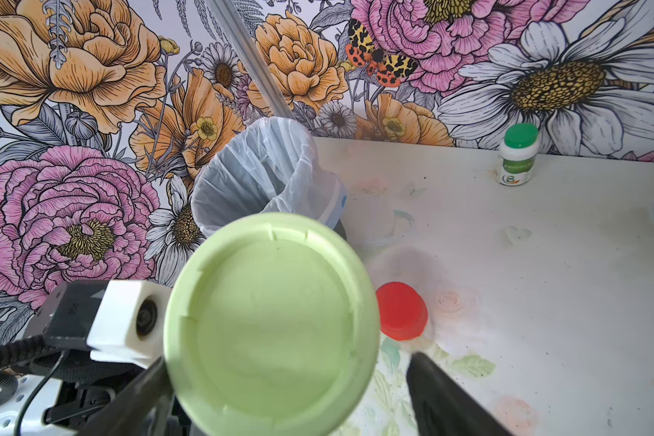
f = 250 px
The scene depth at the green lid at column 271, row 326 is 0.093 meters.
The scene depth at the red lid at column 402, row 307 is 0.342 meters.
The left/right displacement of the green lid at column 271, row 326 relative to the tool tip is 0.008 meters to the left.
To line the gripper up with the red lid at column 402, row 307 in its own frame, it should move 0.148 meters to the right and 0.164 meters down.
